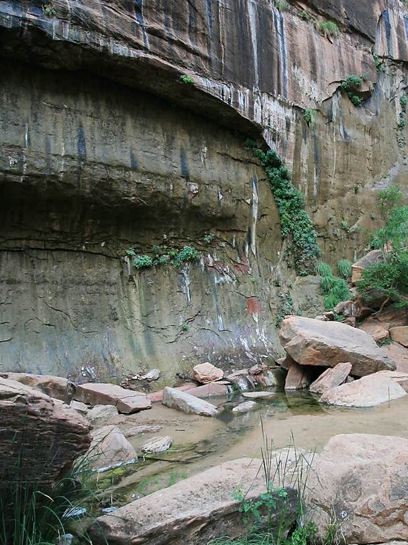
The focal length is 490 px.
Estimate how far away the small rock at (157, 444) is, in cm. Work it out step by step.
Opposite edges: (141, 450), (172, 442)
Physical span: about 29.9 cm
Span in the image = sqrt((172 - 141)^2 + (450 - 442)^2) = 32 px
Distance from the camera = focal length * physical span / span in the image = 490 * 29.9 / 32 = 457.8 cm
